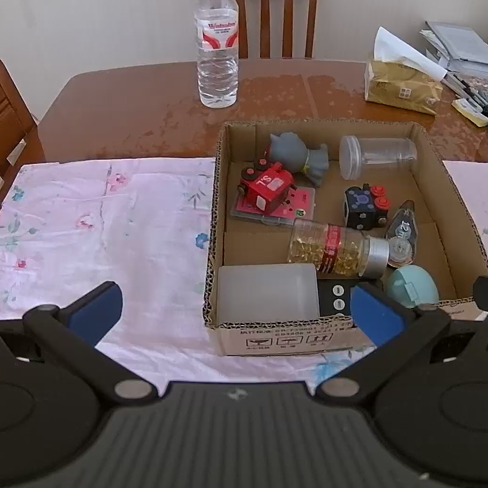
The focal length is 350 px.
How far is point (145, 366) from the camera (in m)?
0.286
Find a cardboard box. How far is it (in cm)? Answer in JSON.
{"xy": [449, 246], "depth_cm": 32.6}
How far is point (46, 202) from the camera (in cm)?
41.9
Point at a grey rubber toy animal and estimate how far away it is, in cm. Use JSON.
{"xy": [289, 149], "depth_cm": 38.6}
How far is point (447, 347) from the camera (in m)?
0.078
